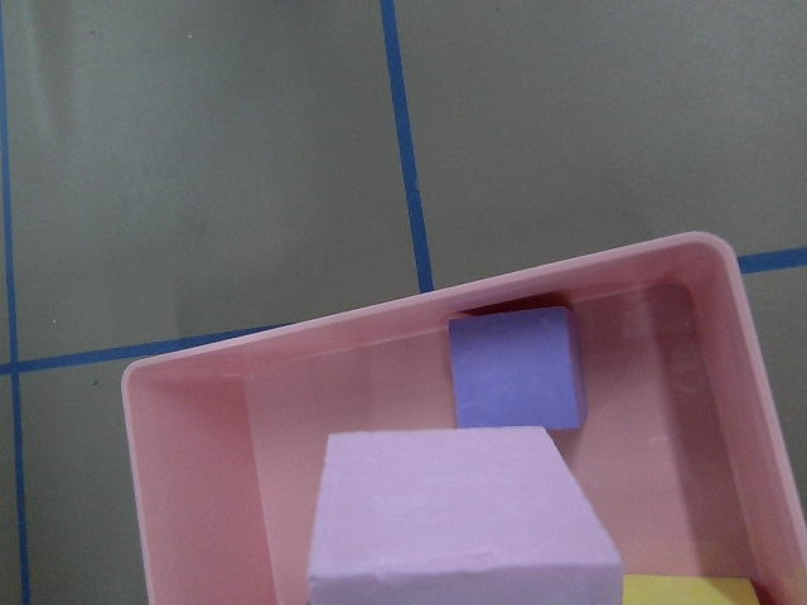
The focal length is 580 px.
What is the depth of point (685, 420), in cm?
31.8
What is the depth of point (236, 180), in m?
0.45
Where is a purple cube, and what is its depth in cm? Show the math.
Position in the image: (513, 359)
Opposite edges: (453, 377), (578, 366)
Apparent size = √((578 − 453)² + (377 − 366)²) = 125 px
Real size ≈ 6.4 cm
Depth = focal length × real size / apparent size = 580 × 6.4 / 125 = 29.7 cm
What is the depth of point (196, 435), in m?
0.38
